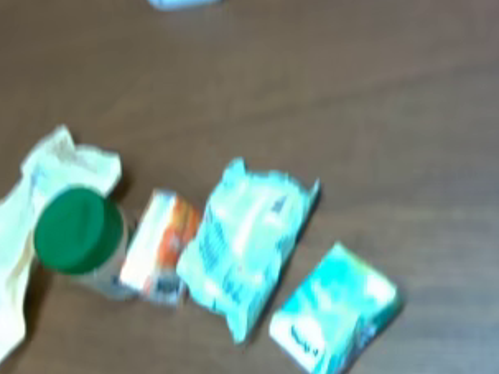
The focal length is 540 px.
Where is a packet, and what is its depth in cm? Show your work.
Location: (259, 205)
Opposite edges: (201, 226), (283, 265)
Apparent span = sqrt((283 - 201)**2 + (265 - 226)**2) = 91 px
Real span ~ 6.7 cm
Depth = focal length * real span / apparent span = 540 * 6.7 / 91 = 39.8 cm
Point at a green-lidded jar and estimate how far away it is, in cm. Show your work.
Location: (83, 228)
Opposite edges: (75, 279), (112, 203)
Apparent span = sqrt((112 - 75)**2 + (279 - 203)**2) = 85 px
Real span ~ 6.1 cm
Depth = focal length * real span / apparent span = 540 * 6.1 / 85 = 38.8 cm
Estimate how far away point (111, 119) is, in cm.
54.2
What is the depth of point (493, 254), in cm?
33.2
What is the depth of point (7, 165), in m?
0.59
